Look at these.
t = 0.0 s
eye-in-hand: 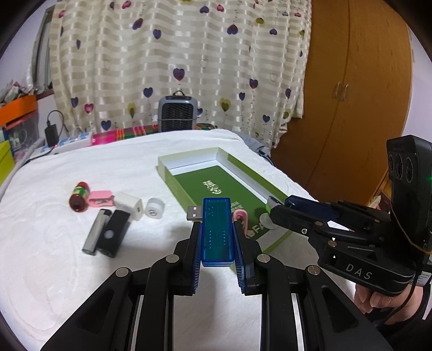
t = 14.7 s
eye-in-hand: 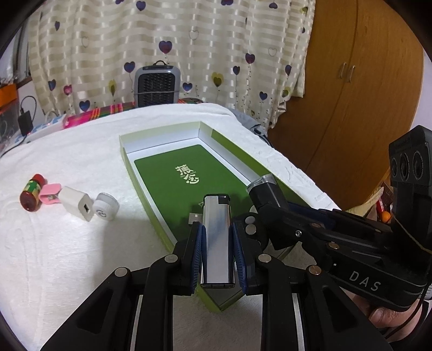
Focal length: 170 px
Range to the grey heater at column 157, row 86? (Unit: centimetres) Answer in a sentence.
Relative to the camera, the grey heater at column 157, row 86 sits at a depth of 33.7 centimetres.
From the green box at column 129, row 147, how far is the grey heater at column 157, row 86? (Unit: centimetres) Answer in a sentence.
The straight-line distance between the green box at column 129, row 147 and the grey heater at column 157, row 86 is 21.6 centimetres.
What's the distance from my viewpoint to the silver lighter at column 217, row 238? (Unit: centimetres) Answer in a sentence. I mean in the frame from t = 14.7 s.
The distance between the lens and the silver lighter at column 217, row 238 is 10.7 centimetres.
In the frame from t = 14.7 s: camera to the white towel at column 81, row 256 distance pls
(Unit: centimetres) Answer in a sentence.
Measured from the camera, the white towel at column 81, row 256 is 11.2 centimetres away.
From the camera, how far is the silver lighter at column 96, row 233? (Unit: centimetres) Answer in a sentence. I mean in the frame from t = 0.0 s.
The silver lighter at column 96, row 233 has a depth from the camera of 17.3 centimetres.
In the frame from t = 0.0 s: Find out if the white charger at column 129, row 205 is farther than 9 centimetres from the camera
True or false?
true
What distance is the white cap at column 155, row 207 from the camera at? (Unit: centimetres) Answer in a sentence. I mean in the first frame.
The camera sees the white cap at column 155, row 207 at a depth of 21.5 centimetres.
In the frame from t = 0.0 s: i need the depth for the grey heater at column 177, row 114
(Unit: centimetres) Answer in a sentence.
The grey heater at column 177, row 114 has a depth from the camera of 44.5 centimetres.
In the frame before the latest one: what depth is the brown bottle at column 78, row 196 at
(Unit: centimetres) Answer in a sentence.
Relative to the camera, the brown bottle at column 78, row 196 sits at a depth of 18.6 centimetres.
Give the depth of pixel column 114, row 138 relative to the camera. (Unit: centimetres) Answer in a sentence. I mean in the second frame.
From the lens, pixel column 114, row 138 is about 25.7 centimetres away.
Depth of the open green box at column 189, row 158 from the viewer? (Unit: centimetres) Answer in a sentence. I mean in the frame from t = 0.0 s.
The distance from the camera to the open green box at column 189, row 158 is 34.0 centimetres.
